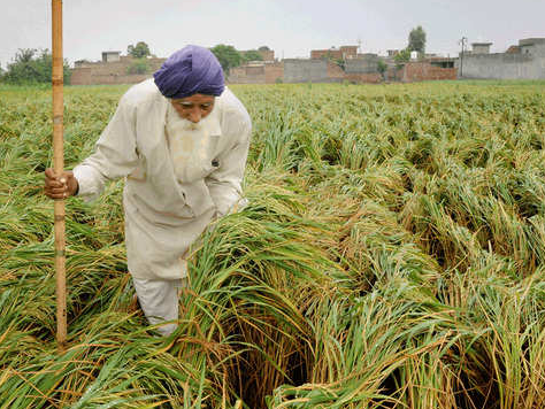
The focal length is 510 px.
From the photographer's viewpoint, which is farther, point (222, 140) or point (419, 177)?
point (419, 177)

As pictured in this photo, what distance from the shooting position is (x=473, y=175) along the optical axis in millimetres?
4100

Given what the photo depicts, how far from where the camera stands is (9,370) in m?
1.34

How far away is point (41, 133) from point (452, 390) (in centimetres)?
555

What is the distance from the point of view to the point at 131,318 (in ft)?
6.76

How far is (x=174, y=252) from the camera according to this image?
7.03ft

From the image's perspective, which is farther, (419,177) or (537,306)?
(419,177)

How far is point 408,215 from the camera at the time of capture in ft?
11.4

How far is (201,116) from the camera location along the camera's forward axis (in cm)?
189

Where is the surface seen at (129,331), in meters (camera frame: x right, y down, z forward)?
(-0.56, 0.49, 1.97)

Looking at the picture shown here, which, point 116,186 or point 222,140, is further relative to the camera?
point 116,186

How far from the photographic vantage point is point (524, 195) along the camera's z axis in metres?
3.82

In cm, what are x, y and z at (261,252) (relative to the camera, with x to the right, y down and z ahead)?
(-4, 19, 199)

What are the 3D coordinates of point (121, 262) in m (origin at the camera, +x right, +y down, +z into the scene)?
(-0.76, 0.29, 2.51)

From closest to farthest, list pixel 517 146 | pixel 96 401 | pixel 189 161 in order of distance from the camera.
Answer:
pixel 96 401
pixel 189 161
pixel 517 146

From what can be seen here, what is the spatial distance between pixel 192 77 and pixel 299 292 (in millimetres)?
956

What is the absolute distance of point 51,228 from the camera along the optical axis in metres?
2.99

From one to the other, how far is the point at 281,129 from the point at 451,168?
5.88 feet

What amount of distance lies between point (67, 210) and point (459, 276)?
2.46 m

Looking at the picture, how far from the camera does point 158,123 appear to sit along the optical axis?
6.06ft

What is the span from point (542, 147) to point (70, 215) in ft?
17.3

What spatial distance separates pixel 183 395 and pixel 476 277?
138 cm

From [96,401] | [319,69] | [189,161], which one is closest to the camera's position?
[96,401]
